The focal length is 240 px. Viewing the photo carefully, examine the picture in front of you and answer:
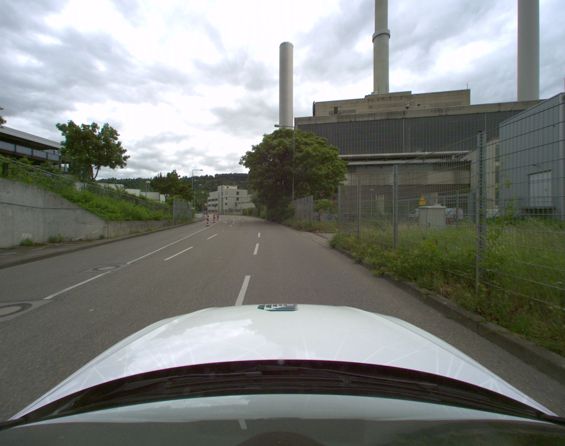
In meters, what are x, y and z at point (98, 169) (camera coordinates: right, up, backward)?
(-16.52, 4.73, -21.12)

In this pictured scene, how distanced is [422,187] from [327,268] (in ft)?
9.97

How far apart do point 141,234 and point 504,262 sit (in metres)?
19.2

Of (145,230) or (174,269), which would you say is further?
(145,230)

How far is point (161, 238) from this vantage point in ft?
50.2

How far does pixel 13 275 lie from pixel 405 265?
9907 millimetres

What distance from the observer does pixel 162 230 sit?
2155 cm

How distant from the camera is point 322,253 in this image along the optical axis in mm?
9127

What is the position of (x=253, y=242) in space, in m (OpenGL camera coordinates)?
(-1.49, -0.96, -12.58)

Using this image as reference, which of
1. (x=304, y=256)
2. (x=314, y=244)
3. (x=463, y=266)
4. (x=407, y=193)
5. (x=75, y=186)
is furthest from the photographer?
(x=75, y=186)

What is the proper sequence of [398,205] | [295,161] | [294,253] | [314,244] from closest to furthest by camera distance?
1. [398,205]
2. [294,253]
3. [314,244]
4. [295,161]

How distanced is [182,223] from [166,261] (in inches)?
996

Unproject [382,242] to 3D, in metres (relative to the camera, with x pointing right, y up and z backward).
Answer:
(2.90, -0.55, -7.26)

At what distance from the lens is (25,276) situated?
6.37 metres

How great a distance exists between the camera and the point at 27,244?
409 inches

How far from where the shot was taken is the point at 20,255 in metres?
8.50

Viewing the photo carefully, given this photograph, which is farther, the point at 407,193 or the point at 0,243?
the point at 0,243

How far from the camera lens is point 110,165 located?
2027 cm

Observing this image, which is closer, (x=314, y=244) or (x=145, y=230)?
(x=314, y=244)

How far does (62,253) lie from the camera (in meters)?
9.45

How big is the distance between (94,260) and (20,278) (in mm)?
2103

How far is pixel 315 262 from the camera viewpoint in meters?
7.43

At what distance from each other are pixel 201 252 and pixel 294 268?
4.56m
